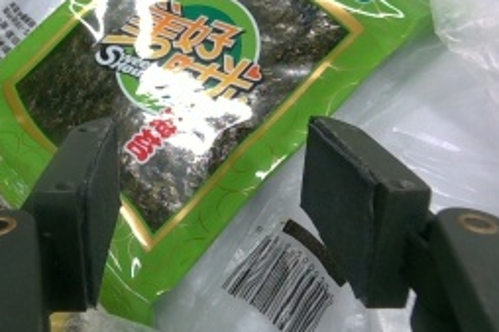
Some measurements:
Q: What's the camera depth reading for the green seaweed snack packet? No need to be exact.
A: About 15 centimetres.
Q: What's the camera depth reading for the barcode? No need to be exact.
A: About 12 centimetres.
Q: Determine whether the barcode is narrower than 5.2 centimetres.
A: yes
